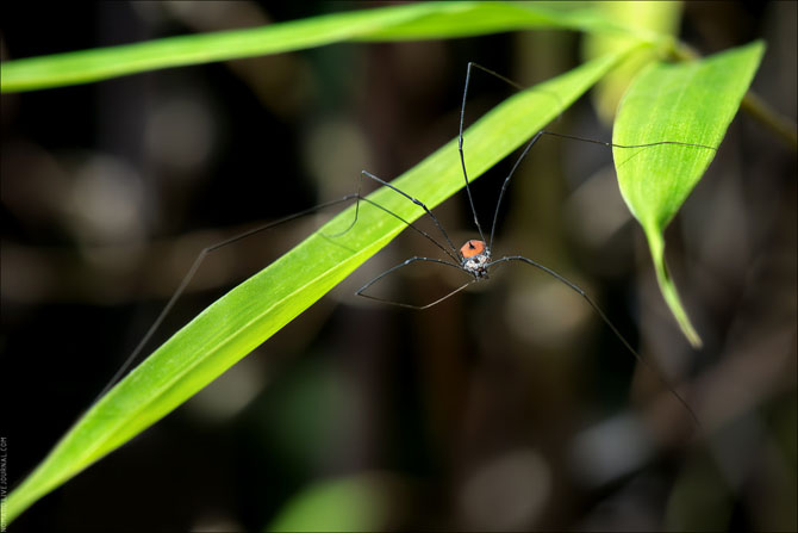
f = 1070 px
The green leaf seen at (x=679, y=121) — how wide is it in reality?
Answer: 0.5 inches.
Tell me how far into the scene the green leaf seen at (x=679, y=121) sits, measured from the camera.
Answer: 5.3 inches.
